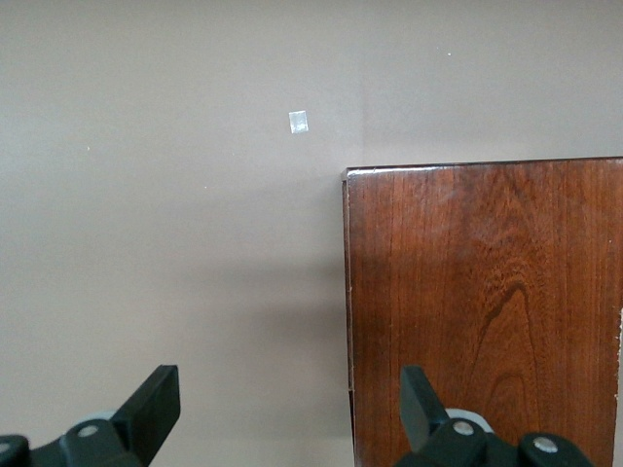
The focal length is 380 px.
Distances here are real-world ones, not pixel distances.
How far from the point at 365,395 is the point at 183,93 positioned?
0.465 m

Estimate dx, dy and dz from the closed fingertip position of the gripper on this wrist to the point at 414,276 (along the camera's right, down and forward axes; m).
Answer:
(0.104, -0.026, 0.190)

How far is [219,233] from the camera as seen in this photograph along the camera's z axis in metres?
0.566

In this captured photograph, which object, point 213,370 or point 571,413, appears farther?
point 213,370

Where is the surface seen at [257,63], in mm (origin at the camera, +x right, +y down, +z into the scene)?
(-81, -246, 530)

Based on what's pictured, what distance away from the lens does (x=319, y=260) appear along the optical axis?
56.7cm

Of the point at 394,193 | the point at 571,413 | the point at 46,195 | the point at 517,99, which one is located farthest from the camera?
the point at 46,195

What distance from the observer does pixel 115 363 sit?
602 millimetres

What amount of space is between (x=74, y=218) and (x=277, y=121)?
34.3cm

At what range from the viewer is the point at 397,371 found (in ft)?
1.207

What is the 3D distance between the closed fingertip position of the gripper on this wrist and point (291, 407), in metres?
0.486

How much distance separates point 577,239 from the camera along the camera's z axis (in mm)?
345

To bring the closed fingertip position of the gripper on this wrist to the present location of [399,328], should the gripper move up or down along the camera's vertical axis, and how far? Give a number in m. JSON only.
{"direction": "down", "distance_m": 0.025}

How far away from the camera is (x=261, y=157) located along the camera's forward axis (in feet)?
1.799

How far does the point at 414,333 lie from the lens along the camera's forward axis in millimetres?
362

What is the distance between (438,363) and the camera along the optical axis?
36.6 cm

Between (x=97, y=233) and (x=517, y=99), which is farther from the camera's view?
(x=97, y=233)

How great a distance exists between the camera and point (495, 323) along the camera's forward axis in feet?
1.178

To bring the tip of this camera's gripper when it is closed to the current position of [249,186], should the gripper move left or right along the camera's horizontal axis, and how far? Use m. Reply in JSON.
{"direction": "left", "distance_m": 0.085}

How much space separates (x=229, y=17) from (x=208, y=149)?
184mm

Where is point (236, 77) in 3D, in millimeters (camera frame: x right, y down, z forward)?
(-111, -228, 533)

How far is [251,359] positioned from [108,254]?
274 mm

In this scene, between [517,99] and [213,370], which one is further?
[213,370]

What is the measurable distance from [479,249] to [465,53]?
322 millimetres

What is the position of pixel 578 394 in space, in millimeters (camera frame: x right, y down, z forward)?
(259, 154, 366)

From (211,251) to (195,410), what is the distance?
0.867 feet

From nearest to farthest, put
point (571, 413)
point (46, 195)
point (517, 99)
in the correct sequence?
point (571, 413) → point (517, 99) → point (46, 195)
